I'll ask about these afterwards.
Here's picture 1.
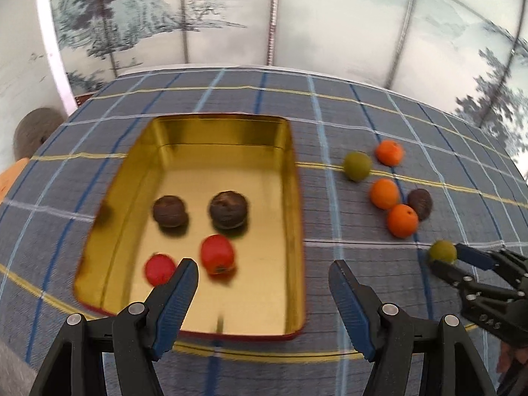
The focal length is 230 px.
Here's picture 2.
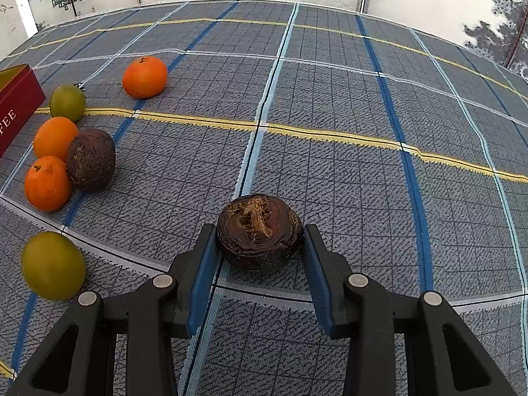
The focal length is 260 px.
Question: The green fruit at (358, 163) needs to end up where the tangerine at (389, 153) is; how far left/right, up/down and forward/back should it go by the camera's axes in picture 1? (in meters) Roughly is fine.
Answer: right: 0.06 m, up: 0.02 m and forward: 0.03 m

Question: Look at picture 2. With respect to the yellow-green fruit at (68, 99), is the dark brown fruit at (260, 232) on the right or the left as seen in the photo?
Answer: right

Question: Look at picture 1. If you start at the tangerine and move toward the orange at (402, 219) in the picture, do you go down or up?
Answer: down

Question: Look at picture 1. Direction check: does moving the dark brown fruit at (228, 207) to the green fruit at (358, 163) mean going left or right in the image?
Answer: right

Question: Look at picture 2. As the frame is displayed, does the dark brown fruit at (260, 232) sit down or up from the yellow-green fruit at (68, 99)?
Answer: down

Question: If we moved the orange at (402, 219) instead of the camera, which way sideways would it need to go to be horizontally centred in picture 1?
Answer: left

